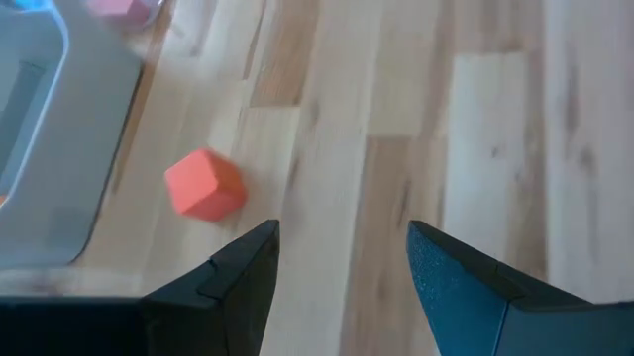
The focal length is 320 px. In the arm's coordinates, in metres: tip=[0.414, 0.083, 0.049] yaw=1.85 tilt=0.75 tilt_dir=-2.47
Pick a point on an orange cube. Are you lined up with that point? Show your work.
Orange cube: at (208, 192)
Where the gripper would land if it went straight down: (380, 254)
Error right in the picture ≈ -0.084 m
Error up in the picture ≈ 0.032 m
Picture right, in the arm's axes = (cos(yaw), sin(yaw)) = (cos(1.85), sin(1.85)) = (-0.276, 0.961)
Picture up, in the arm's axes = (-sin(yaw), cos(yaw)) = (-0.961, -0.276)
Move = error right · picture right + error up · picture up = -0.084 · (-0.276, 0.961) + 0.032 · (-0.961, -0.276) = (-0.008, -0.090) m
Goal = tip + move = (0.414, 0.083) + (-0.008, -0.090) = (0.406, -0.007) m
Length of the move = √((-0.008)² + (-0.090)²) = 0.090 m
Lined up (within 0.02 m)? 0.090 ≥ 0.02, so no
